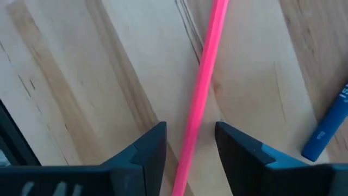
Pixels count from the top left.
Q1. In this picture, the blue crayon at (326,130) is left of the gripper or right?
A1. Should be right.

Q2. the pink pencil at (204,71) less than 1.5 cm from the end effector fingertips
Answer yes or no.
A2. no

